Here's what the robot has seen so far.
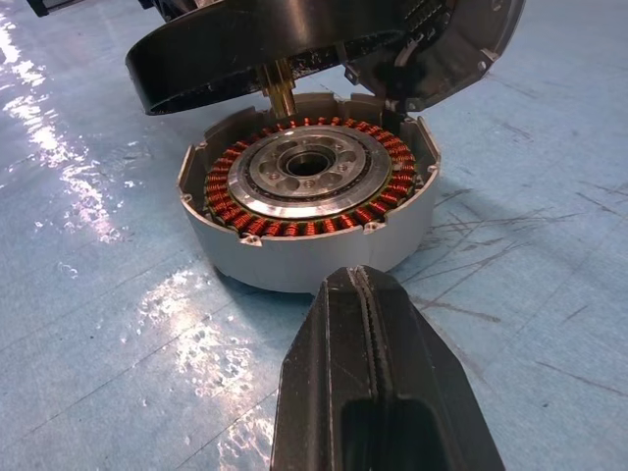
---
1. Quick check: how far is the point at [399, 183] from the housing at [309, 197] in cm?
The estimated distance from the housing at [309, 197] to the point at [399, 183] is 3.2 cm.
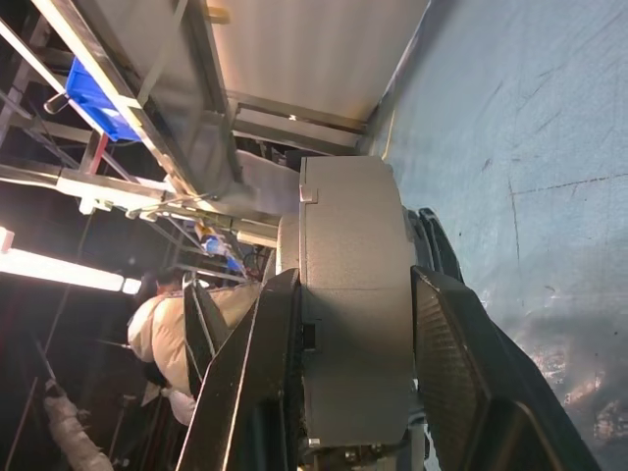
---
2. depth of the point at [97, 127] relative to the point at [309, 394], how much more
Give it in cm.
Compared with the point at [309, 394], the point at [97, 127] is farther from the lens by 57.5 cm.
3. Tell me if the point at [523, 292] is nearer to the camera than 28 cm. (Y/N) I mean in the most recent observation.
Y
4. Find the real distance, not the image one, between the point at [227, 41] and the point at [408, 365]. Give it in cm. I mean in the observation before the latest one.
The point at [227, 41] and the point at [408, 365] are 8.0 cm apart.
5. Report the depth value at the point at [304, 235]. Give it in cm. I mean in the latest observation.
From where the picture was taken, the point at [304, 235] is about 9.8 cm away.
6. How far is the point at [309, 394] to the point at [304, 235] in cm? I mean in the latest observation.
From the point at [309, 394] to the point at [304, 235] it is 3.8 cm.
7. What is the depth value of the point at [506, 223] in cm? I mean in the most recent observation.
The point at [506, 223] is at a depth of 25.4 cm.
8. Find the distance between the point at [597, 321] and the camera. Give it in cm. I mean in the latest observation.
The distance from the camera to the point at [597, 321] is 16.8 cm.
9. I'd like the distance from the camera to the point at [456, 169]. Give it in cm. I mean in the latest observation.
The range from the camera to the point at [456, 169] is 35.8 cm.
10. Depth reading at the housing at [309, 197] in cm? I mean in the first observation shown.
The range from the camera to the housing at [309, 197] is 13.1 cm.
